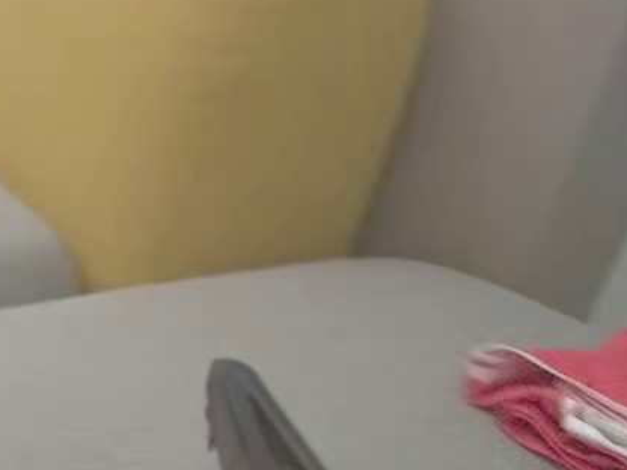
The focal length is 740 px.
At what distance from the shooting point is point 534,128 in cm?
78.7

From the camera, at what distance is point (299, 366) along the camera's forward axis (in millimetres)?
442

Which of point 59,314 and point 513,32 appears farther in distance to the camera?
point 513,32

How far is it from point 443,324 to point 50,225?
391 mm

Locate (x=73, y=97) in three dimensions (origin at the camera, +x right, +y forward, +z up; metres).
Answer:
(-0.224, 0.696, 0.137)

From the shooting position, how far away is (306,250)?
79.6 cm

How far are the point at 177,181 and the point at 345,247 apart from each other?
0.867 ft

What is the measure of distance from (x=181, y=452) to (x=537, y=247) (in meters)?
0.54

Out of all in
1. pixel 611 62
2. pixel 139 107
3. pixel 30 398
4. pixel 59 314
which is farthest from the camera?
pixel 611 62

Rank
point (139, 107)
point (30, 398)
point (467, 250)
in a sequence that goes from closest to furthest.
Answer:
1. point (30, 398)
2. point (139, 107)
3. point (467, 250)

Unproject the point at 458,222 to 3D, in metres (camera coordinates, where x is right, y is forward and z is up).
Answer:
(0.137, 0.831, 0.010)

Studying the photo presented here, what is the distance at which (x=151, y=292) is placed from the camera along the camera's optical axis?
502 mm

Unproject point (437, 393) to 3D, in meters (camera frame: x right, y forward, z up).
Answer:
(0.069, 0.465, -0.093)

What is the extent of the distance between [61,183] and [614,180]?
54.2 cm

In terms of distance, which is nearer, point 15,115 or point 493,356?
point 493,356

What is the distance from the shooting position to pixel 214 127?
645 mm

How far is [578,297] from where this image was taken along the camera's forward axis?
914mm

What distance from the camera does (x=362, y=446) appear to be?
0.38m

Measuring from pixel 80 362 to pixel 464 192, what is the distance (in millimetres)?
527

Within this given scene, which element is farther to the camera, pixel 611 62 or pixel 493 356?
pixel 611 62

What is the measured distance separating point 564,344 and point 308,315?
203 millimetres

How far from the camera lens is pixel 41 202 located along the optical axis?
737mm

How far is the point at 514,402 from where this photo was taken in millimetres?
449
